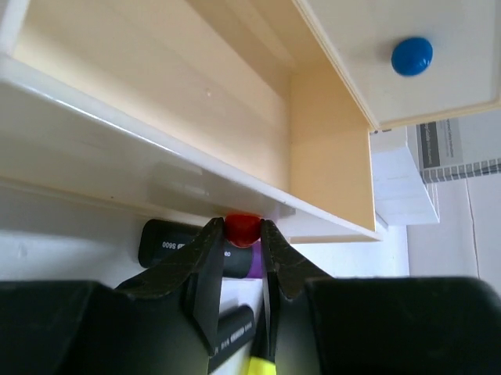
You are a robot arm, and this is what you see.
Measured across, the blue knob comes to 2.0 cm.
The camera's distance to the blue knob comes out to 15.3 cm.
